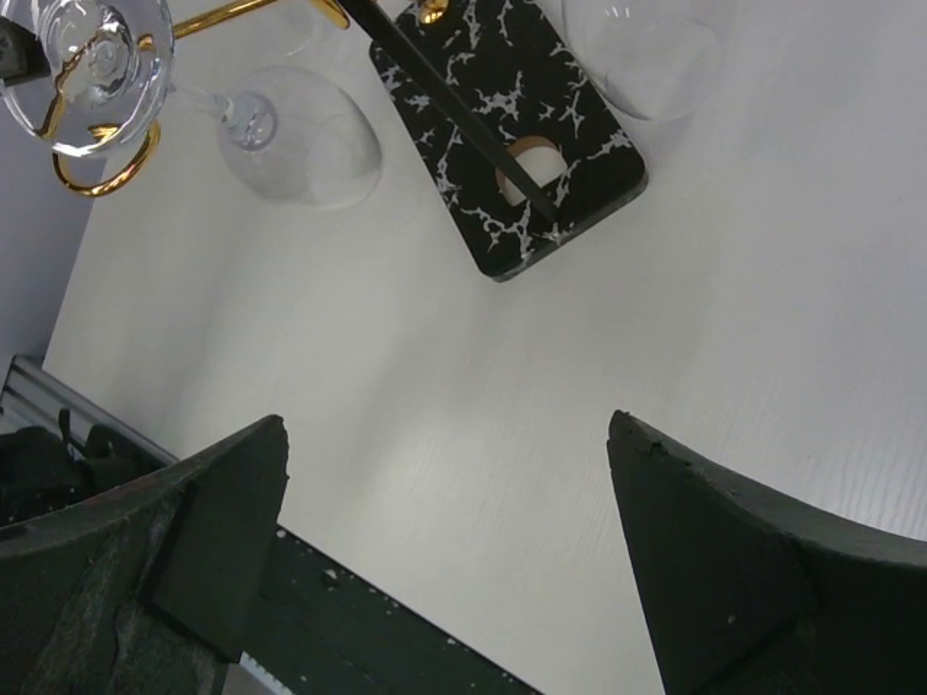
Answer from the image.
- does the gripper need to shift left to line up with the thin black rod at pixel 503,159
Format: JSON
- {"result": false}
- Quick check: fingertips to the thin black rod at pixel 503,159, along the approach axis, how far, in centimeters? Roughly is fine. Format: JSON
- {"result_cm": 21}
